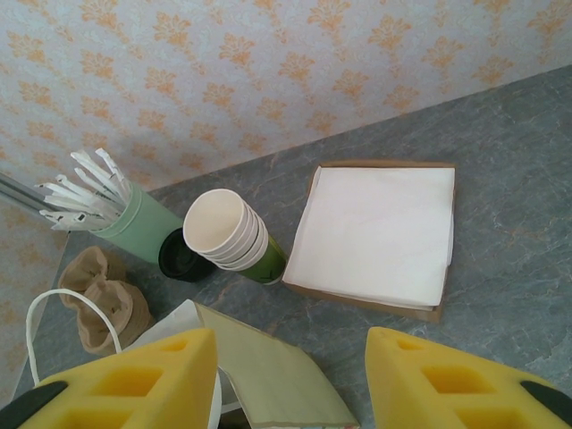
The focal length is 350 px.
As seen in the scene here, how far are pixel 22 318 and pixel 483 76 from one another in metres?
1.041

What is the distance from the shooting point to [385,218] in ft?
1.598

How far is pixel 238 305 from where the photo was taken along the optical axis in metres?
0.565

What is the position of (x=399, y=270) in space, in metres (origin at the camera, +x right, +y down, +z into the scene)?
(0.139, 0.075, 0.444)

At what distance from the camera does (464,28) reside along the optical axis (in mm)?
492

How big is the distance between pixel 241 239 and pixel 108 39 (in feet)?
1.183

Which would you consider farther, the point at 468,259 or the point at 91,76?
the point at 91,76

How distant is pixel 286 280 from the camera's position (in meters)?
0.492

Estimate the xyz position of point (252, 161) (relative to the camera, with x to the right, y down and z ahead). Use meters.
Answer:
(-0.076, -0.103, 0.716)

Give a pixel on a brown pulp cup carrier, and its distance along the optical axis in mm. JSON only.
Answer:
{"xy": [103, 286], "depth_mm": 591}

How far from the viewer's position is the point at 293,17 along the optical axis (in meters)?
0.479

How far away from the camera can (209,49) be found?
52.0 centimetres

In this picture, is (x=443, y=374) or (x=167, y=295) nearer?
(x=443, y=374)

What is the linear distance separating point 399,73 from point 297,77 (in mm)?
163

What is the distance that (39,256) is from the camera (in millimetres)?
838

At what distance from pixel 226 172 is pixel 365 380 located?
0.473 meters

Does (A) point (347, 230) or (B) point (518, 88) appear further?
(B) point (518, 88)

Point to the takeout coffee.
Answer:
[185, 255]

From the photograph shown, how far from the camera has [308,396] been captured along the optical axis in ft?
1.090
